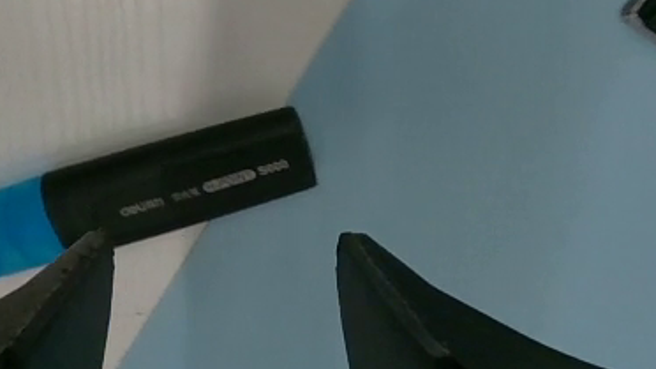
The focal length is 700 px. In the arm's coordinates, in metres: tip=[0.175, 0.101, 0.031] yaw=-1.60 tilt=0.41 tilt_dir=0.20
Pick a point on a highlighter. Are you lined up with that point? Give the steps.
Highlighter: pixel (191, 179)
Where the gripper would land: (238, 166)
Error right in the image ≈ -0.013 m
Error up in the image ≈ -0.003 m
Image right, in the arm's axes = (cos(yaw), sin(yaw)) = (cos(-1.60), sin(-1.60)) = (-0.029, -1.000)
Image up, in the arm's axes = (-sin(yaw), cos(yaw)) = (1.000, -0.029)
Move = error right × image right + error up × image up = -0.013 × (-0.029, -1.000) + (-0.003) × (1.000, -0.029) = (-0.003, 0.013) m
Target = tip + move = (0.175, 0.101) + (-0.003, 0.013) = (0.172, 0.114) m
Length of the move = √((-0.003)² + 0.013²) = 0.013 m
Lined up (within 0.02 m)? 0.013 < 0.02, so yes
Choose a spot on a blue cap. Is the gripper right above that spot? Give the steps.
Blue cap: pixel (2, 233)
Where the gripper would land: (238, 166)
Error right in the image ≈ -0.066 m
Error up in the image ≈ -0.021 m
Image right, in the arm's axes = (cos(yaw), sin(yaw)) = (cos(-1.60), sin(-1.60)) = (-0.029, -1.000)
Image up, in the arm's axes = (-sin(yaw), cos(yaw)) = (1.000, -0.029)
Move = error right × image right + error up × image up = -0.066 × (-0.029, -1.000) + (-0.021) × (1.000, -0.029) = (-0.019, 0.067) m
Target = tip + move = (0.175, 0.101) + (-0.019, 0.067) = (0.156, 0.168) m
Length of the move = √((-0.019)² + 0.067²) = 0.070 m
Lined up (within 0.02 m)? 0.070 ≥ 0.02, so no
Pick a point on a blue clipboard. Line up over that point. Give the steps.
Blue clipboard: pixel (531, 152)
Where the gripper would land: (238, 166)
Error right in the image ≈ 0.079 m
Error up in the image ≈ 0.000 m
Image right, in the arm's axes = (cos(yaw), sin(yaw)) = (cos(-1.60), sin(-1.60)) = (-0.029, -1.000)
Image up, in the arm's axes = (-sin(yaw), cos(yaw)) = (1.000, -0.029)
Move = error right × image right + error up × image up = 0.079 × (-0.029, -1.000) + 0.000 × (1.000, -0.029) = (-0.002, -0.079) m
Target = tip + move = (0.175, 0.101) + (-0.002, -0.079) = (0.173, 0.022) m
Length of the move = √((-0.002)² + (-0.079)²) = 0.079 m
Lined up to begin with (within 0.02 m)? 0.079 ≥ 0.02, so no
